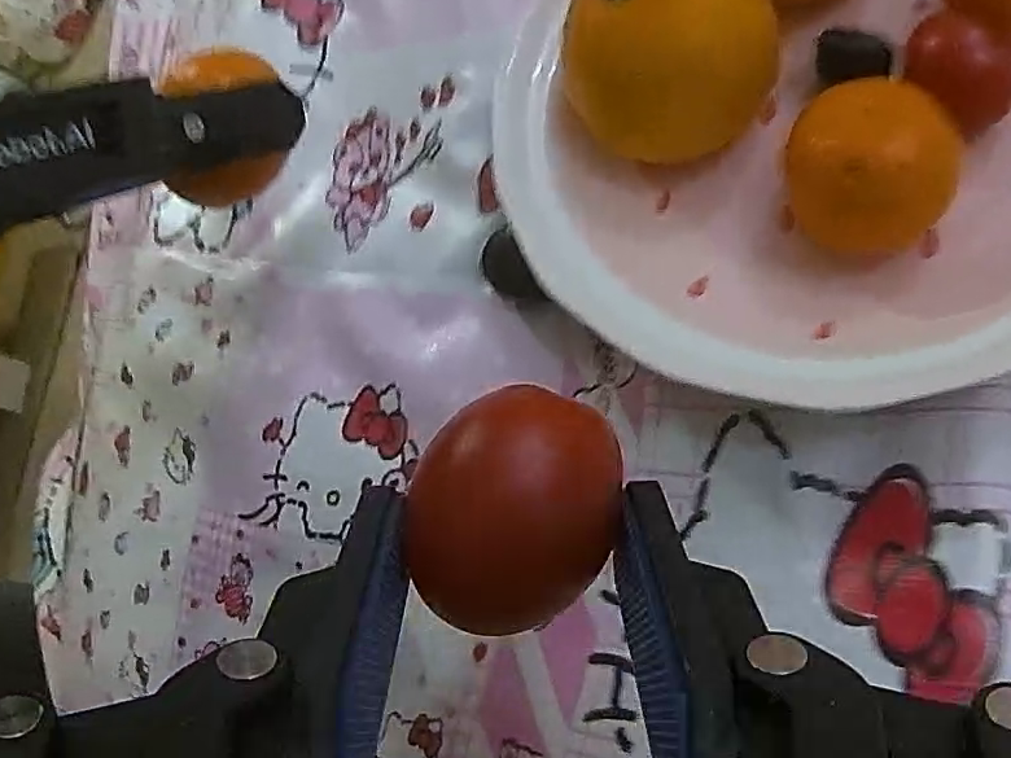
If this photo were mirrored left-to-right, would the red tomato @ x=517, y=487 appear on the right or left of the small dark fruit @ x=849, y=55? right
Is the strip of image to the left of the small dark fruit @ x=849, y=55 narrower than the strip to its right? no
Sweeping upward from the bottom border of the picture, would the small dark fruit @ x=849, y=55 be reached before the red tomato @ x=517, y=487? no
